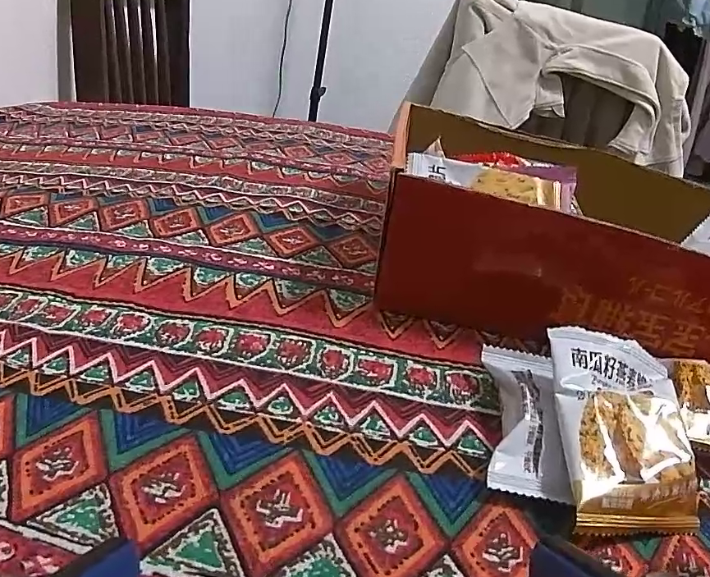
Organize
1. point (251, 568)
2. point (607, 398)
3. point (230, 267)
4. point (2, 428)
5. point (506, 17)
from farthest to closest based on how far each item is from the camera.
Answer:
point (506, 17) → point (230, 267) → point (607, 398) → point (2, 428) → point (251, 568)

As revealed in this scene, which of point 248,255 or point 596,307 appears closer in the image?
point 596,307

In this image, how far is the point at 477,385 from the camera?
0.25 metres

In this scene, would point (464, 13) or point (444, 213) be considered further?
point (464, 13)

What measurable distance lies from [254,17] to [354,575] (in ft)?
5.03

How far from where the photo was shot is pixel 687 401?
230 mm

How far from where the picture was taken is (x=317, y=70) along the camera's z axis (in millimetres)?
1748

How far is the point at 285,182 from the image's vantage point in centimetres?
46.2

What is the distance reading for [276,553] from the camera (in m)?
0.16

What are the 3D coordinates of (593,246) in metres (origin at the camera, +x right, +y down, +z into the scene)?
(0.108, -0.022, 0.267)

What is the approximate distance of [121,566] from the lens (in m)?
0.11

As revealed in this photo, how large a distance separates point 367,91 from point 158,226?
5.136ft

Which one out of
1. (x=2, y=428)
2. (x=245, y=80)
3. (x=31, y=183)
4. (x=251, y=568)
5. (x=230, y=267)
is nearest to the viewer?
(x=251, y=568)

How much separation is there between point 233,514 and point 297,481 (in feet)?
0.08

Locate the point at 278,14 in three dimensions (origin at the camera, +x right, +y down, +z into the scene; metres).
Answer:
(-0.202, -0.771, 1.584)

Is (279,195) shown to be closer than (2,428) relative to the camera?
No

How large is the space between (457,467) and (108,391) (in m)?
0.13

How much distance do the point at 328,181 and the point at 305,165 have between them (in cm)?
4.1

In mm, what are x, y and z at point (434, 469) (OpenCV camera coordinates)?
(28, 61, 202)

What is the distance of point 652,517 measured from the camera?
0.588ft

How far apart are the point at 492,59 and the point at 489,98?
80 mm

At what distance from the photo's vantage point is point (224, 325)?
265mm

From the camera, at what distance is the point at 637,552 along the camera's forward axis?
7.03 inches
